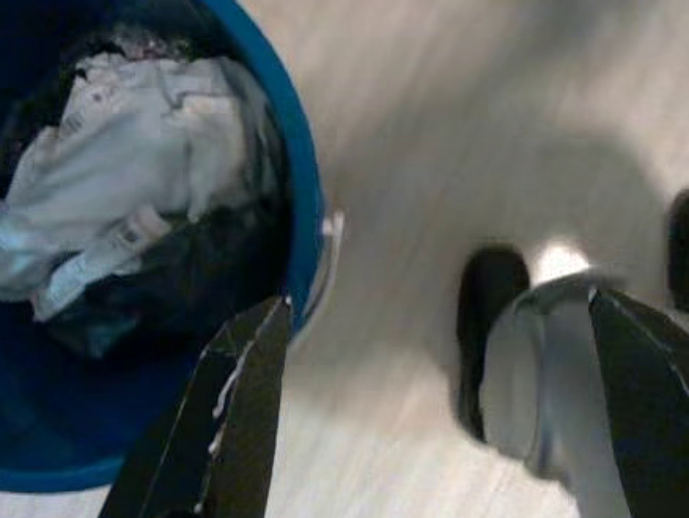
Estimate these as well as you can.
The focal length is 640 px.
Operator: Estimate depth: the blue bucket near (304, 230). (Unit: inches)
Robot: roughly 13.7 inches
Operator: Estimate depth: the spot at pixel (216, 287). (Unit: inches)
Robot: roughly 17.4 inches
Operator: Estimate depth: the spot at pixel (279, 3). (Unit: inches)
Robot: roughly 23.7 inches
